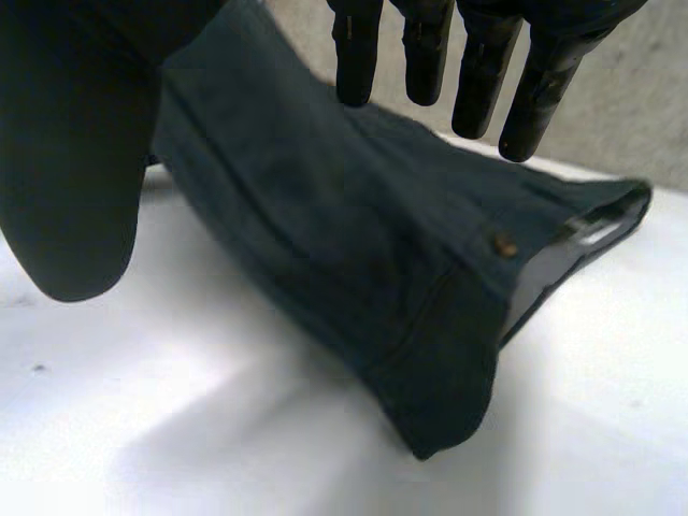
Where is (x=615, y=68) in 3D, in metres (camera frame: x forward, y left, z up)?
(0.563, -0.370, 0.250)

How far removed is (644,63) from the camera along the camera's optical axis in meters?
0.544

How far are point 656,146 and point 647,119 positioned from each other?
3.8cm

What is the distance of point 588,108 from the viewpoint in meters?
0.595

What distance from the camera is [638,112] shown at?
1.847 ft

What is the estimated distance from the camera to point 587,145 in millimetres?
610

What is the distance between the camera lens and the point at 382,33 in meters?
0.741

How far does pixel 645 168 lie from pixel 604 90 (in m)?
0.120

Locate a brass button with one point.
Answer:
(502, 245)

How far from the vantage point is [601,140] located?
1.959 ft

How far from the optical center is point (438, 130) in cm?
73.4

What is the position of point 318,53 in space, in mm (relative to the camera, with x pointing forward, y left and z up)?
(834, 43, 398)

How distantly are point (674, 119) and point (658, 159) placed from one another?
52 mm

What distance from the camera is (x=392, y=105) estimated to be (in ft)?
2.529
